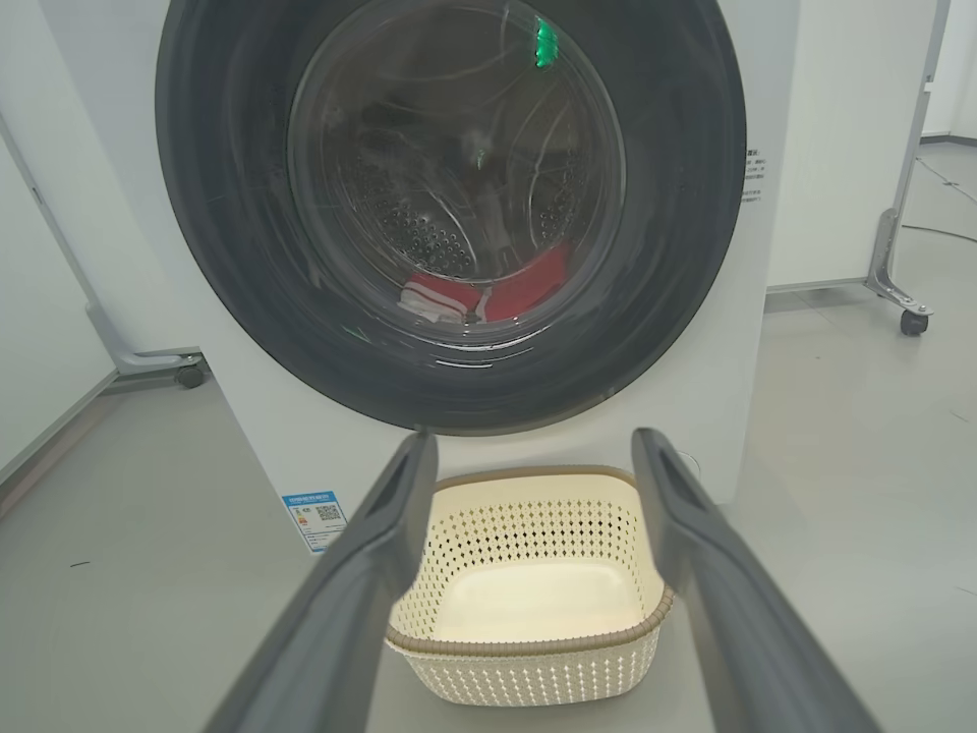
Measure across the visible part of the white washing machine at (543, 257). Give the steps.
Actual size ≈ 58.7 cm
Edge pixels: (160, 257), (767, 257)
Size in pixels = 767 − 160 = 607 px
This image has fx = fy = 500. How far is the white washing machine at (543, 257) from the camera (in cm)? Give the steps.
Depth = focal length × actual size ÷ size in pixels = 500 × 58.7 ÷ 607 = 48.4 cm
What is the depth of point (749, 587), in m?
0.067
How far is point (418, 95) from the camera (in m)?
0.443
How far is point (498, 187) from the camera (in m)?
0.508
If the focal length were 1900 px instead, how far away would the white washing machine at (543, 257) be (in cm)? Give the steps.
Depth = focal length × actual size ÷ size in pixels = 1900 × 58.7 ÷ 607 = 183.7 cm
